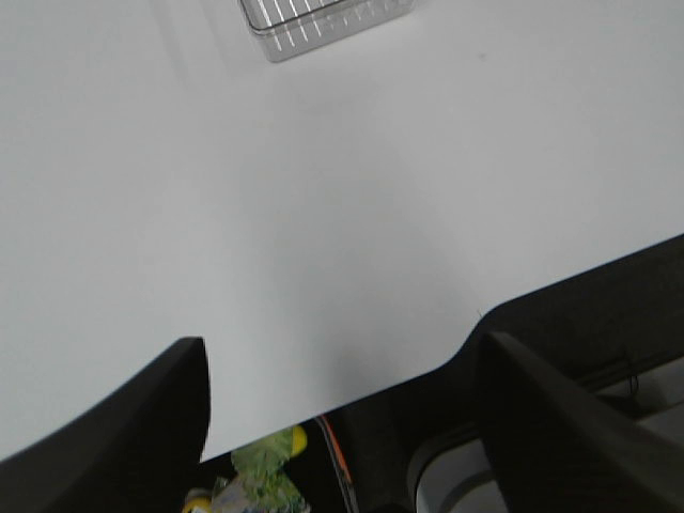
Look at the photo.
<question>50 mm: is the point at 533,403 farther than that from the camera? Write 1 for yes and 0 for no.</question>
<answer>1</answer>
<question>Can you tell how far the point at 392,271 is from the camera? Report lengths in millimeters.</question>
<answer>About 367 mm</answer>
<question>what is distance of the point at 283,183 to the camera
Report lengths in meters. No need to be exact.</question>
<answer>About 0.38 m</answer>
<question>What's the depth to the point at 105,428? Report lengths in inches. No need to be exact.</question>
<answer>About 3 in</answer>
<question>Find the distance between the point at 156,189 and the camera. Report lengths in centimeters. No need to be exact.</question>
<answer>About 38 cm</answer>
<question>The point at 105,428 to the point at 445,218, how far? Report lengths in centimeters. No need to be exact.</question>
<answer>About 32 cm</answer>
